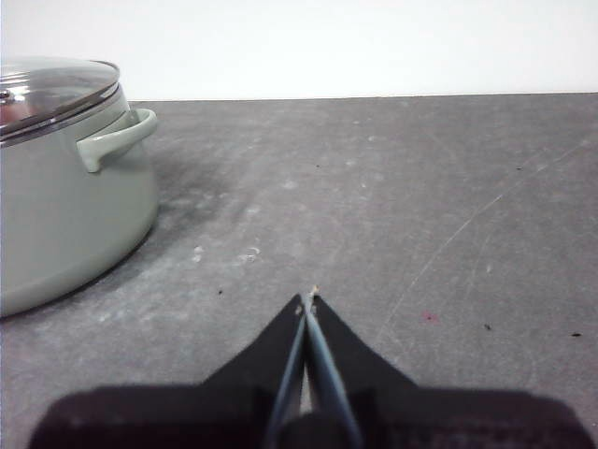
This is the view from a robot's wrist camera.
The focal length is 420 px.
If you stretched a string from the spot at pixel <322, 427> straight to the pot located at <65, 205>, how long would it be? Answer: Approx. 278 mm.
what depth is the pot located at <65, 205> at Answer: Approx. 300 mm.
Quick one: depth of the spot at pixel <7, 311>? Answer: Approx. 303 mm.
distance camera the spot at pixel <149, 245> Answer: Approx. 398 mm.
